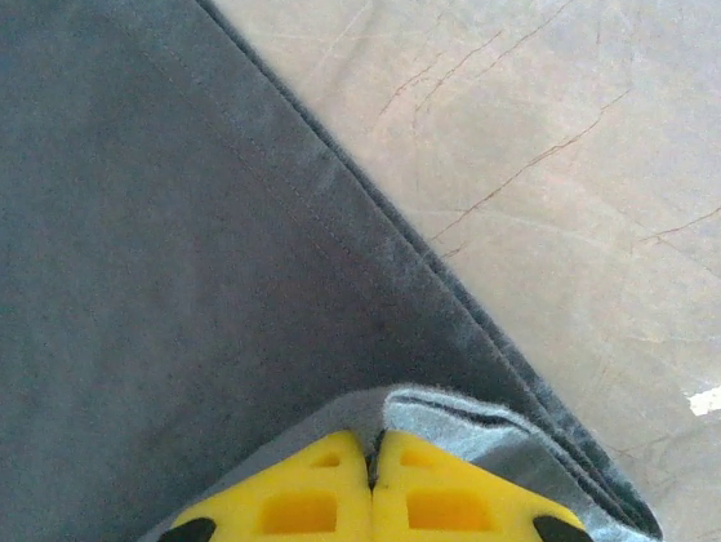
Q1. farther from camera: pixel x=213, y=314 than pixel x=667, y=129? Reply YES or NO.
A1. YES

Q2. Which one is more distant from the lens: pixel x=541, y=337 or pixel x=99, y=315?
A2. pixel x=99, y=315

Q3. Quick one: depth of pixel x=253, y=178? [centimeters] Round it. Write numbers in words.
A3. fifteen centimetres

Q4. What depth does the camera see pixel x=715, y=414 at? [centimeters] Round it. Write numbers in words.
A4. fourteen centimetres

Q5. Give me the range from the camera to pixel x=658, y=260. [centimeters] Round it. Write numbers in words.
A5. thirteen centimetres

